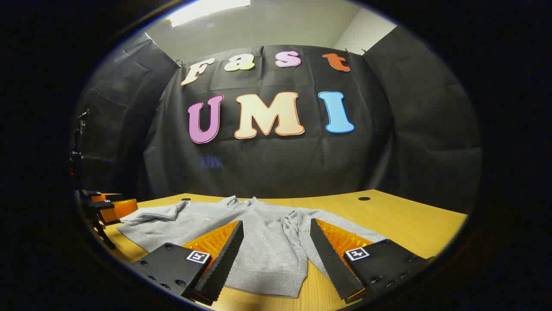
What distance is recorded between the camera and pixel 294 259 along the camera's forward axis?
18.0 centimetres

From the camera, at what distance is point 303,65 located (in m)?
0.75

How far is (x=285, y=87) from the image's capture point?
738mm

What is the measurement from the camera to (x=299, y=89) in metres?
0.73

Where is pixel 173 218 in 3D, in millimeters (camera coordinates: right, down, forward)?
(-306, 200, 286)

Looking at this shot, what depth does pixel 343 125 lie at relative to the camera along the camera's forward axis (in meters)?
0.68

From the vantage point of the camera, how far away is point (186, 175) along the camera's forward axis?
737 mm

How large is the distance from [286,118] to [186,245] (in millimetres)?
733

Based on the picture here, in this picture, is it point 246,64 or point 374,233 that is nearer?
point 374,233

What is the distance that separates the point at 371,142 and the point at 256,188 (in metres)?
0.71

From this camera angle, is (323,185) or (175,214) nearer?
(175,214)

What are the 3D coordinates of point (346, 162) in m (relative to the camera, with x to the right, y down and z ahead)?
(0.371, 0.020, 0.666)

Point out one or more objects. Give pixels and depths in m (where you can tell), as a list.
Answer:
- dark stand (77, 142)
- sweatshirt (262, 242): 0.249 m
- sleeve (297, 224): 0.302 m

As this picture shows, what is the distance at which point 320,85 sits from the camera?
72.3 centimetres

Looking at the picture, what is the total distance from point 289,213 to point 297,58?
1.11 metres

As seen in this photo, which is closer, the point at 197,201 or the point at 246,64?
the point at 197,201

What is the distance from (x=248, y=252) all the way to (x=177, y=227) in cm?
20.6

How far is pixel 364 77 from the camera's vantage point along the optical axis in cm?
69.9
